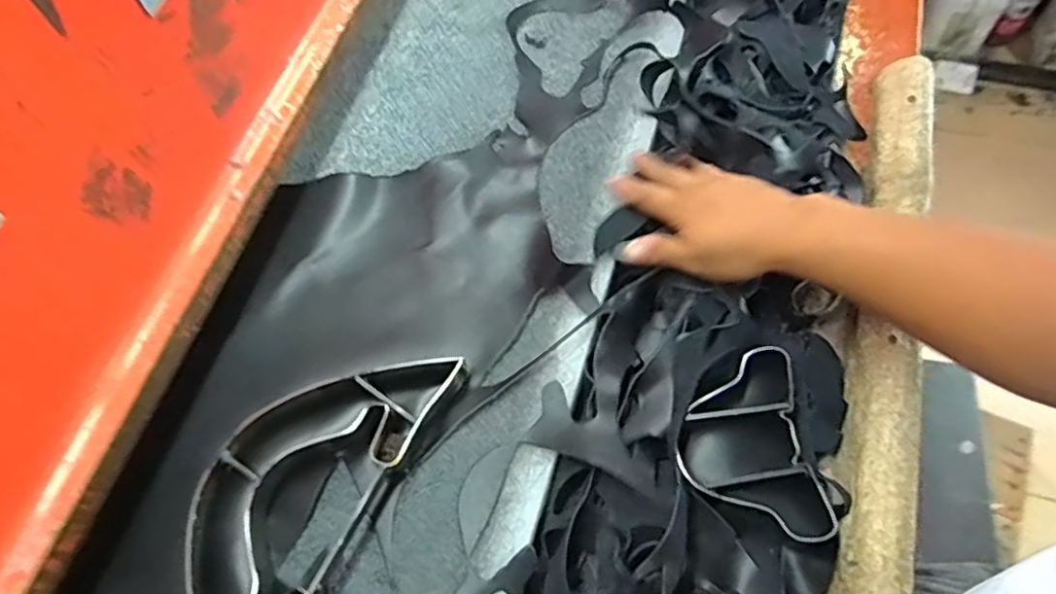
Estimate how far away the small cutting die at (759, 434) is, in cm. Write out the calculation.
Opposite edges: (746, 351), (817, 545)
Physical span ≈ 14.4 cm
Span in pixels = √((817 − 746)² + (545 − 351)²) = 207 px
Focal length ≈ 650 px
Distance from the camera = focal length × physical span ÷ span in pixels = 650 × 14.4 ÷ 207 = 45.2 cm
